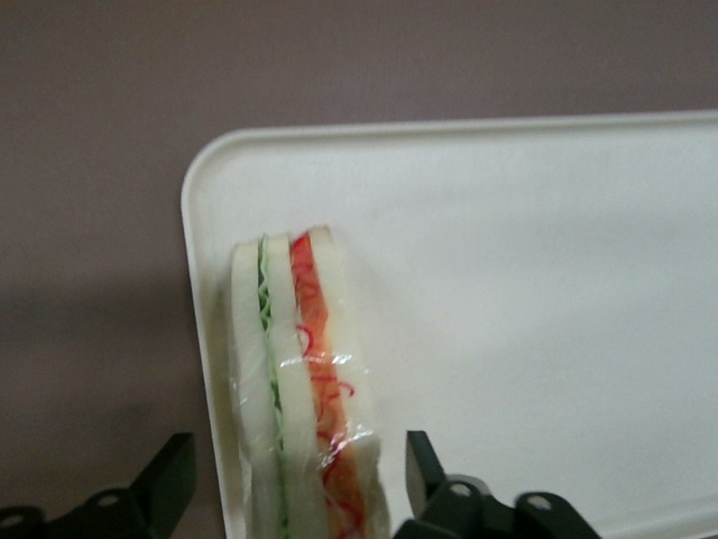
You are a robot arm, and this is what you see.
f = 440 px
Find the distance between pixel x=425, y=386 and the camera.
248 mm.
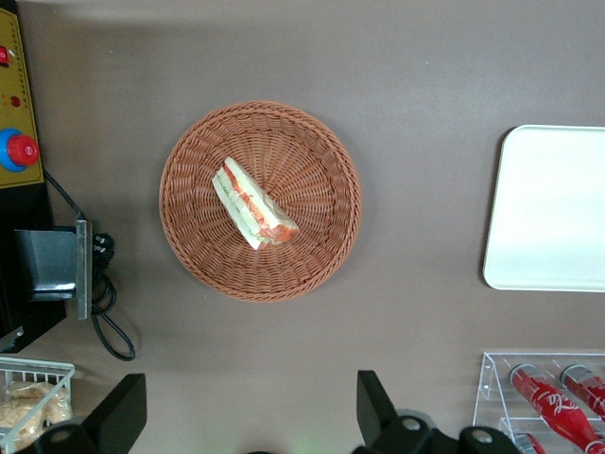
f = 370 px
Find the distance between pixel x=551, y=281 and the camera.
619 mm.
